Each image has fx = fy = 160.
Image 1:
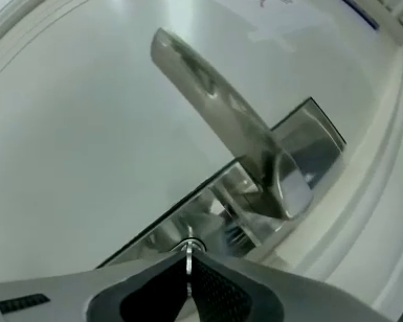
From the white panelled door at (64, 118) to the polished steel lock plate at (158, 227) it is 6.2 inches.
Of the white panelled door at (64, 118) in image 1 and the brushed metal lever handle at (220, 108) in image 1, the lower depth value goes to the brushed metal lever handle.
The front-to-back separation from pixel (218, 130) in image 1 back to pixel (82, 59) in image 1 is 3.0 inches.
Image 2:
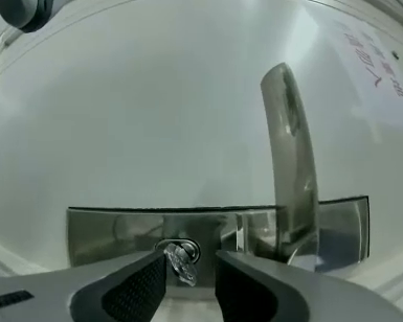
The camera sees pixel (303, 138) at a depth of 3.1 inches.
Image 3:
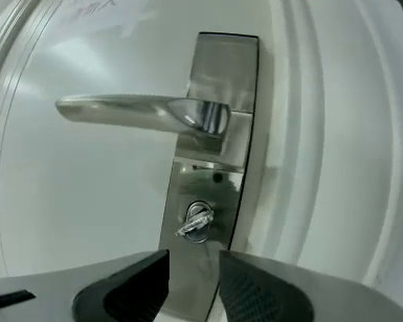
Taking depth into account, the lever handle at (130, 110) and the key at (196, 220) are 4.0 inches apart.
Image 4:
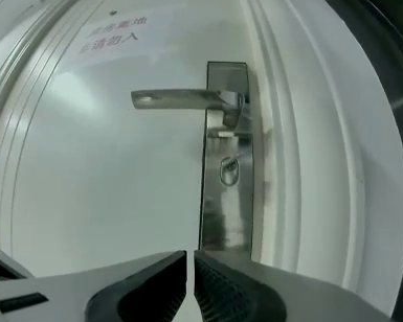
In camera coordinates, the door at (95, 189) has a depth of 8.6 inches.
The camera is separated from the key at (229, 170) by 8.0 inches.
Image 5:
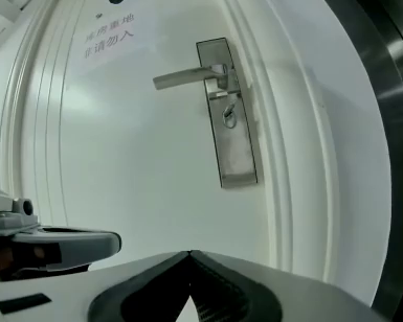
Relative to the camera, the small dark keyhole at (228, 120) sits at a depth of 11.7 inches.
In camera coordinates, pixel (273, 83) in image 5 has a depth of 10.5 inches.
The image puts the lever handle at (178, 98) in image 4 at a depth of 6.9 inches.
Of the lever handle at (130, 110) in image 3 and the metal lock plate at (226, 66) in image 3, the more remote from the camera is the metal lock plate.
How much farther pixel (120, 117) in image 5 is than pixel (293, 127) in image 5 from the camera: 3.5 inches.
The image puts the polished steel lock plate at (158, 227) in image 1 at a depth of 4.5 inches.
